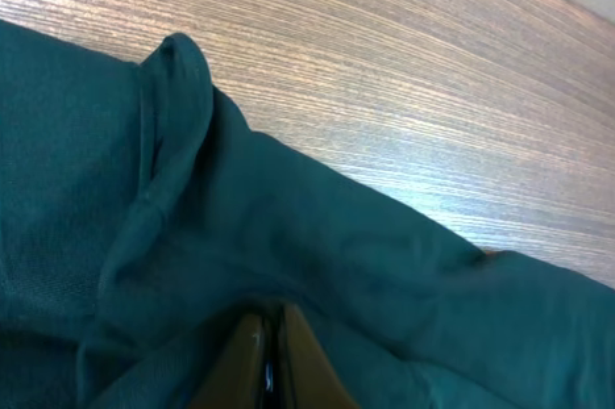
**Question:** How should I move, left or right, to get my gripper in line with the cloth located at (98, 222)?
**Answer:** left

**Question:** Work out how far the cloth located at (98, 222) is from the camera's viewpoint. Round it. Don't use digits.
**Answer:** nineteen centimetres

